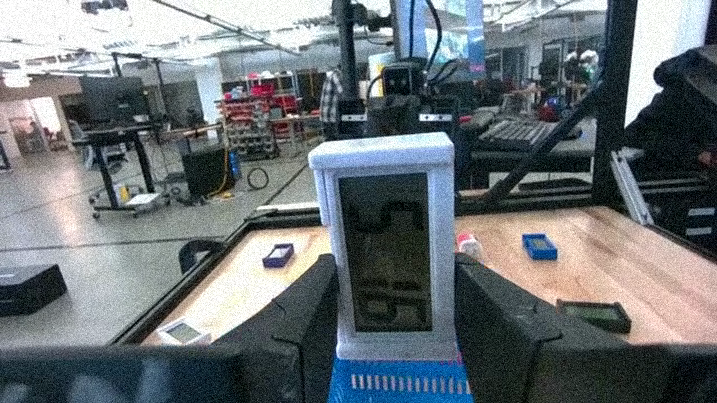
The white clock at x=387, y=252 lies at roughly 0.098 m from the camera.
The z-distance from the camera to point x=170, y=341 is 0.403 m.
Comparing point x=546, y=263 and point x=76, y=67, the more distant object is point x=76, y=67.
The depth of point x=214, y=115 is 4.942 m.
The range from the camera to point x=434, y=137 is 0.094 m.
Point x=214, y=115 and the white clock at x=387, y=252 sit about 5.390 m from each other.
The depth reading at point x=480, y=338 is 0.080 m.
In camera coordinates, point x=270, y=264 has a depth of 0.591 m.
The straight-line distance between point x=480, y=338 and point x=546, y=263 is 0.497 m.
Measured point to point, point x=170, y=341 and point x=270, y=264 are 0.207 m apart.
